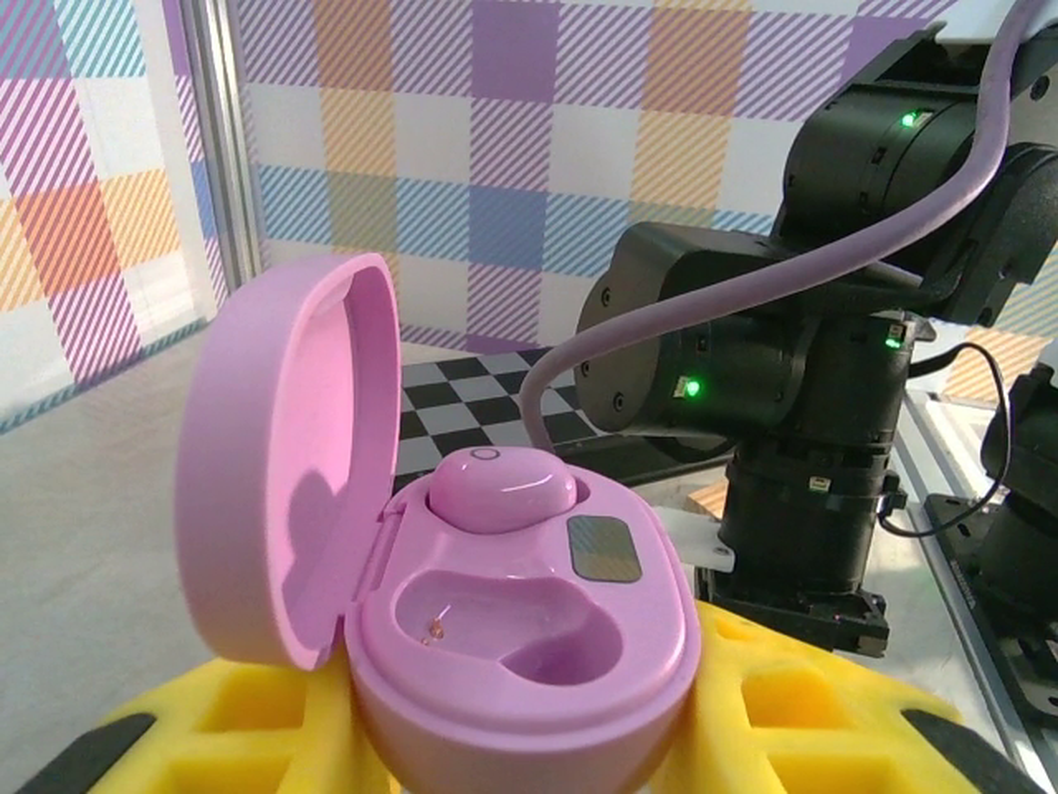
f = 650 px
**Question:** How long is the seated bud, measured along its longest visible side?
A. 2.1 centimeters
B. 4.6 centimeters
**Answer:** A.

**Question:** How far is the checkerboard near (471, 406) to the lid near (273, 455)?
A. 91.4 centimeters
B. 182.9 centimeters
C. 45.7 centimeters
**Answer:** C.

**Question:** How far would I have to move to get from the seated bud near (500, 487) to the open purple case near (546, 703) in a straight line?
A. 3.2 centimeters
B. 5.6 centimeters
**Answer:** A.

